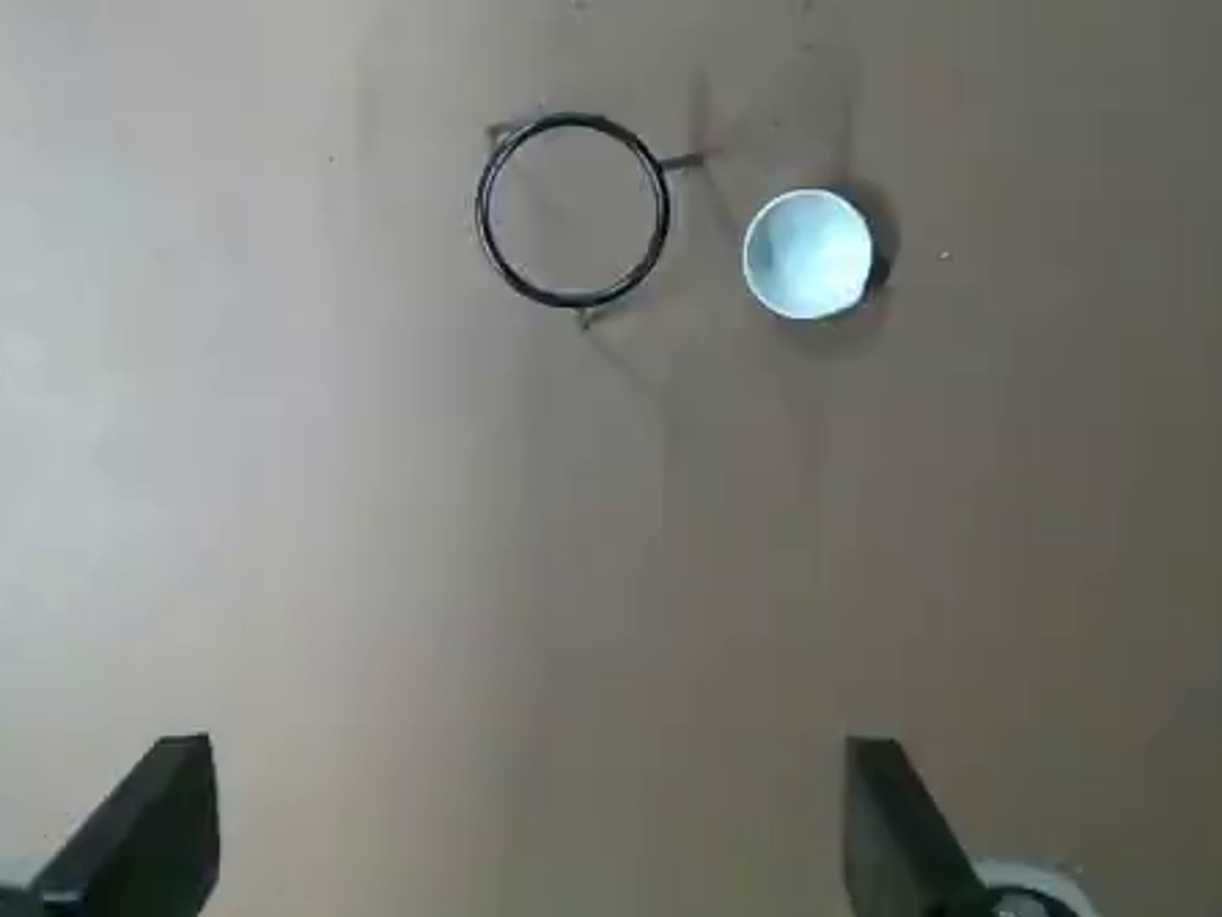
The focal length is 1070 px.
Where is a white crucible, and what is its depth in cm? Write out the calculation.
Position in the image: (811, 251)
Edges: (742, 253), (874, 253)
Apparent size = 874 - 742 = 132 px
Real size ≈ 6.8 cm
Distance from the camera = focal length * real size / apparent size = 1070 * 6.8 / 132 = 55.1 cm
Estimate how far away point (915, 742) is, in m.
0.620
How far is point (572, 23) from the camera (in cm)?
55.5
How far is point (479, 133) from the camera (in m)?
0.568
